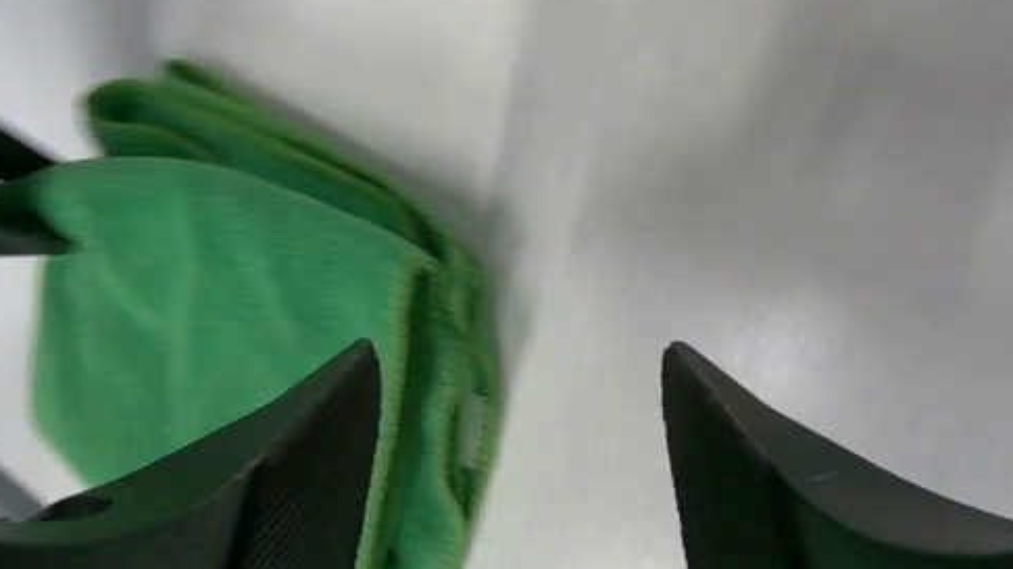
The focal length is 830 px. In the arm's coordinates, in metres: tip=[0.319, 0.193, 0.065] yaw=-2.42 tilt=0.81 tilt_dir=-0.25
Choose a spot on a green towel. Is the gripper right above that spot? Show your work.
Green towel: pixel (209, 297)
Going straight down, the gripper lands at: (639, 269)
Offset right in the picture: about -0.108 m
Offset up in the picture: about -0.014 m
Picture right, in the arm's axes = (cos(yaw), sin(yaw)) = (cos(-2.42), sin(-2.42)) = (-0.751, -0.661)
Picture up, in the arm's axes = (-sin(yaw), cos(yaw)) = (0.661, -0.751)
Move = offset right * picture right + offset up * picture up = -0.108 * (-0.751, -0.661) + (-0.014) * (0.661, -0.751) = (0.072, 0.082) m
Goal = tip + move = (0.319, 0.193) + (0.072, 0.082) = (0.391, 0.275) m
Length of the move = sqrt(0.072^2 + 0.082^2) = 0.109 m
Lined up (within 0.02 m)? 0.109 >= 0.02, so no
